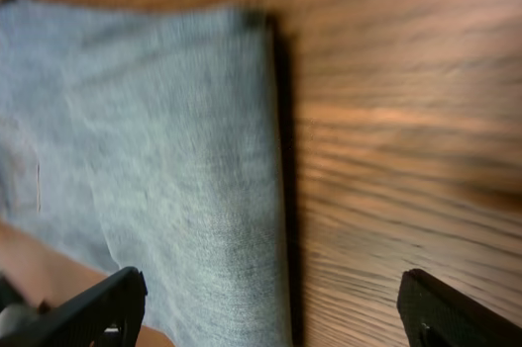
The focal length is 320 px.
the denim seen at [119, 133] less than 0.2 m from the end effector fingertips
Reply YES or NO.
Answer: YES
